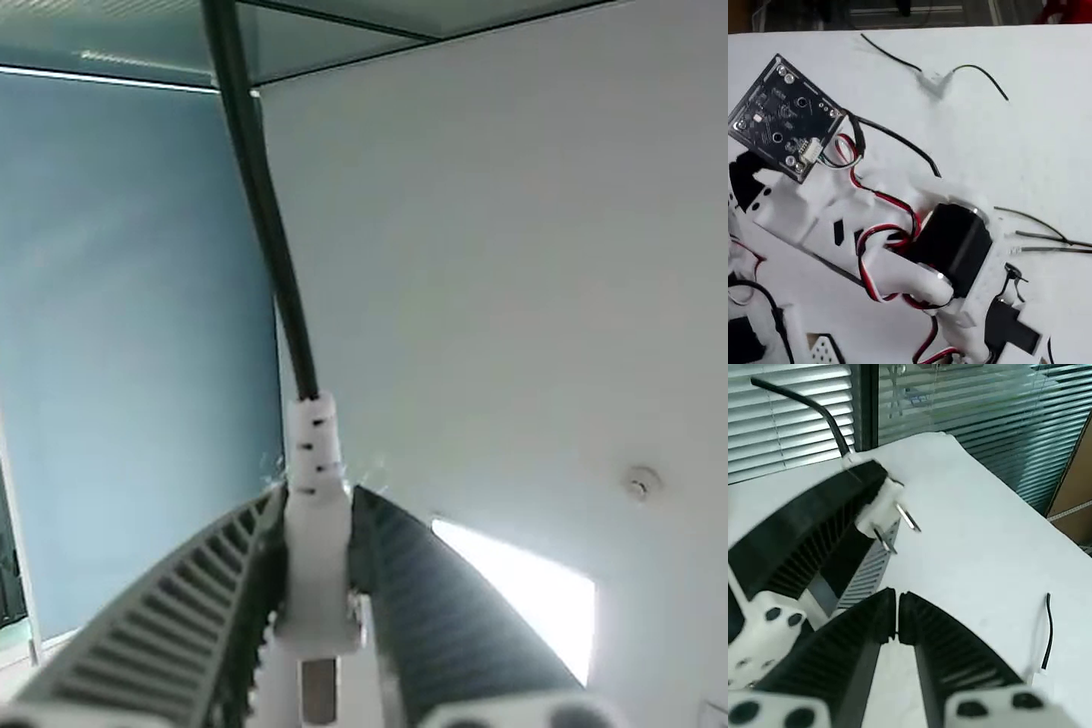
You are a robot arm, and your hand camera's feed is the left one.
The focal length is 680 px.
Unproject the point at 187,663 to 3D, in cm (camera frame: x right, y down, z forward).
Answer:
(-2.2, 3.8, 8.5)

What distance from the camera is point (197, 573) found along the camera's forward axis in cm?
10.1

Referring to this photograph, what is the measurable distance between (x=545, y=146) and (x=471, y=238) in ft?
0.65

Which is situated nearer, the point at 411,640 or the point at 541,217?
the point at 411,640

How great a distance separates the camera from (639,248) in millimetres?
890

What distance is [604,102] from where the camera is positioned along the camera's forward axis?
0.86 metres

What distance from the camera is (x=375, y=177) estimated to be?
3.968 feet

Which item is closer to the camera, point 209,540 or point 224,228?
point 209,540

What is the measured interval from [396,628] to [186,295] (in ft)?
4.94

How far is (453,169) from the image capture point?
107.1cm

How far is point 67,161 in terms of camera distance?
1.32 meters

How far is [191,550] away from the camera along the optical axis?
0.10 meters

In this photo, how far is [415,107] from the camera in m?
1.09

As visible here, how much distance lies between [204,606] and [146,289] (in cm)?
145.6

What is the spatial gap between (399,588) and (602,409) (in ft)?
3.23

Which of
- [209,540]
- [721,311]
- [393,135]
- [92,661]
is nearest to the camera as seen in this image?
[92,661]

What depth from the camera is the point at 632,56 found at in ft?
2.67

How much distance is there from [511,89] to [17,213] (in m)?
0.93

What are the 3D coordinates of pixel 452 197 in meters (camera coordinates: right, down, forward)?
(0.141, -0.264, 1.094)

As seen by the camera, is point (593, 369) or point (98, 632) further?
point (593, 369)

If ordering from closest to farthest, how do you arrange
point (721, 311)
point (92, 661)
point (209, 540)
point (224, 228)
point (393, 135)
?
point (92, 661) < point (209, 540) < point (721, 311) < point (393, 135) < point (224, 228)

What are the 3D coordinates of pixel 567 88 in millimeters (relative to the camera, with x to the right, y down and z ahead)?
(260, -351, 888)

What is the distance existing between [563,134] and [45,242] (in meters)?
0.98
